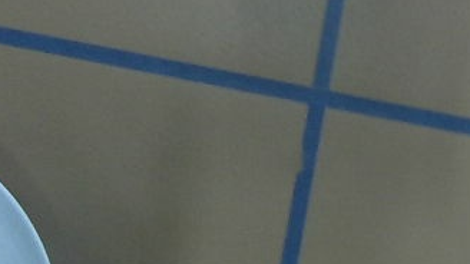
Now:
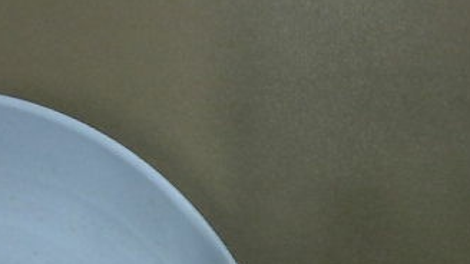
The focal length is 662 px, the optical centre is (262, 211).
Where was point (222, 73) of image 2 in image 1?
[62, 128]
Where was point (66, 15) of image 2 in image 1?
out of view
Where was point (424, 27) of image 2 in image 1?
[177, 124]
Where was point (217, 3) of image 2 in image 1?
[65, 84]
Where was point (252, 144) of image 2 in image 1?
[71, 173]
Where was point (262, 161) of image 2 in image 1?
[75, 183]
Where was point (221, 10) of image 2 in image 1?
[67, 89]
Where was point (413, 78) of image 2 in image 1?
[164, 152]
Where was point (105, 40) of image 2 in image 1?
out of view
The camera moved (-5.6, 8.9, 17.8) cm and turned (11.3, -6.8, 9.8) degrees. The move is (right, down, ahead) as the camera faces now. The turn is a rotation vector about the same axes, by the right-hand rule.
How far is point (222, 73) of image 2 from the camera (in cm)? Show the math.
Match in image 1: (62, 128)
Lens distortion: small
Without the rotation = (62, 128) rotated by (-11.3, 6.8, -9.8) degrees = (145, 287)
Parallax in y = 287 - 73 = 214 px
Pixels from centre = 287 - 211 = 76 px
Depth = (focal length * move down - pixels from centre * move ahead) / parallax = (662 * 8.9 - 76 * 17.8) / 214 = (5891.8 - 1352.8) / 214 = 4539 / 214 = 21.2 cm
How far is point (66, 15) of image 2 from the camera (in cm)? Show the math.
Match in image 1: out of view, so can't triangulate
Estimated depth ~ 22.5 cm
